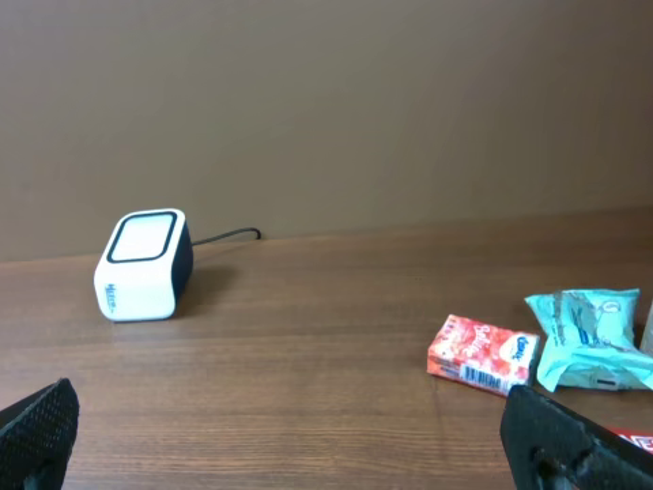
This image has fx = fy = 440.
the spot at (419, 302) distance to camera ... 18.3 inches
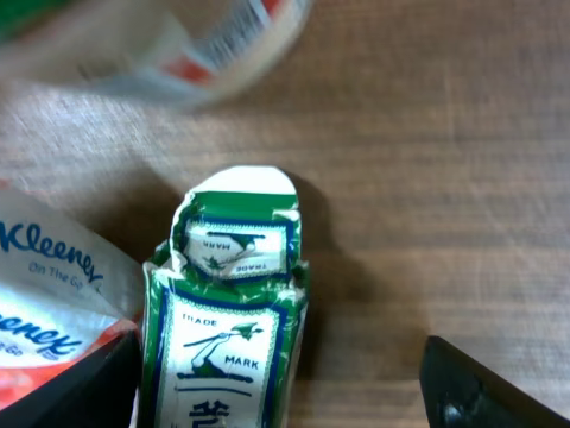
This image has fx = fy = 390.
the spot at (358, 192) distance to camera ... 3.7 inches
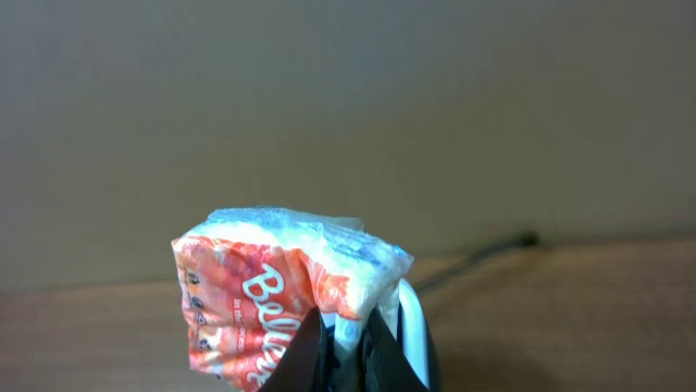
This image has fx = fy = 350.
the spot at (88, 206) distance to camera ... 13.2 inches
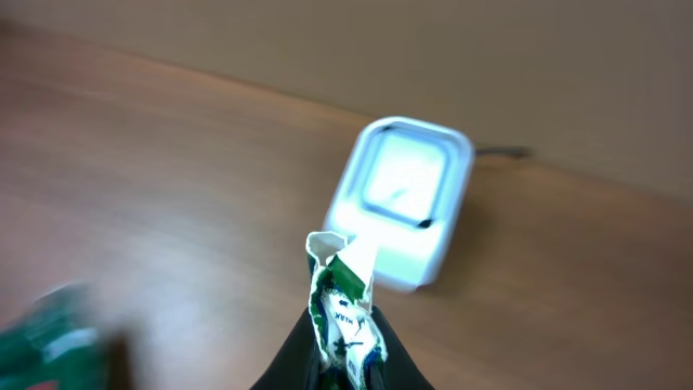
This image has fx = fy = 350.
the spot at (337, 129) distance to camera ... 17.3 inches
